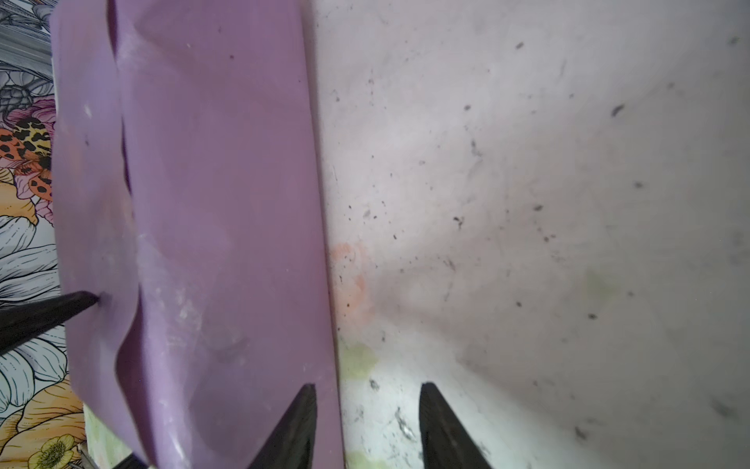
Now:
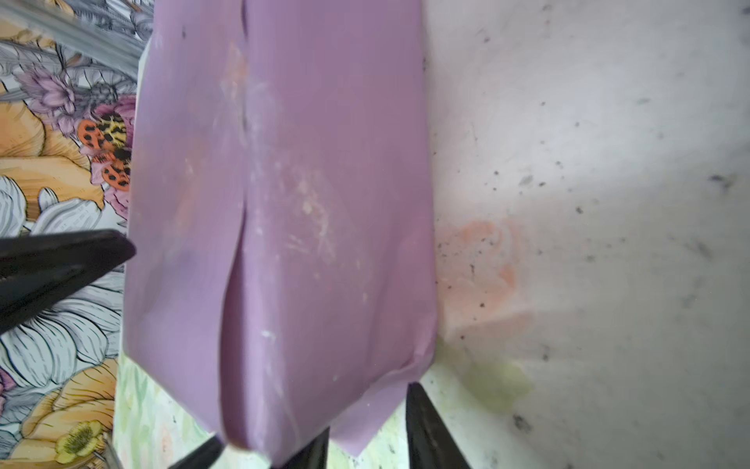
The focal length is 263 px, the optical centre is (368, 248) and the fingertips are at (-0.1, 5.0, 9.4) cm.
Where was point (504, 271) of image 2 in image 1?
[358, 280]
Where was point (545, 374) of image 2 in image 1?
[384, 350]
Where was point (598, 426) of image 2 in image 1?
[410, 380]
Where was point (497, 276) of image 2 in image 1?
[355, 284]
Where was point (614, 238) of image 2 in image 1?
[412, 257]
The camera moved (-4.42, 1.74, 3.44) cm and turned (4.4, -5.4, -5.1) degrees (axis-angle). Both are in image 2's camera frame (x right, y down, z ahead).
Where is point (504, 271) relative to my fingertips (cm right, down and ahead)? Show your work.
Match in image 1: (358, 280)
Lens distortion: small
Without the rotation = (358, 280) rotated by (-4.4, 5.4, 5.1) degrees = (379, 301)
Parallax in x = 379 - 504 = -125 px
Pixels from centre = 379 - 368 = 11 px
Depth = (focal length * move right - pixels from centre * move ahead) / parallax = (263 * (-4.42) - 11 * 3.44) / (-125) = (-1162.46 - 37.84) / (-125) = -1200.3 / (-125) = 9.6 cm
Right of the camera = (x - centre x) * depth / focal length = (504 - 368) * 9.6 / 263 = 5.0 cm
Down from the camera = (y - centre y) * depth / focal length = (271 - 248) * 9.6 / 263 = 0.8 cm
From the fingertips = (right, down, depth) - fingertips = (5.0, 0.8, 9.6) - (-0.1, 5.0, 9.4) = (5.1, -4.2, 0.2) cm
Between the fingers? no
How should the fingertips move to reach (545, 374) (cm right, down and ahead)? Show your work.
Match in image 1: (384, 350)
Lens distortion: small
Without the rotation = (384, 350) rotated by (-4.4, 5.4, 5.1) degrees = (400, 377)
Parallax in x = 400 - 545 = -145 px
Pixels from centre = 400 - 368 = 32 px
Depth = (focal length * move right - pixels from centre * move ahead) / parallax = (263 * (-4.42) - 32 * 3.44) / (-145) = (-1162.46 - 110.08) / (-145) = -1272.54 / (-145) = 8.8 cm
Right of the camera: about 6.0 cm
Down from the camera: about 3.9 cm
From the fingertips = (right, down, depth) - fingertips = (6.0, 3.9, 8.8) - (-0.1, 5.0, 9.4) = (6.1, -1.1, -0.6) cm
Between the fingers? no
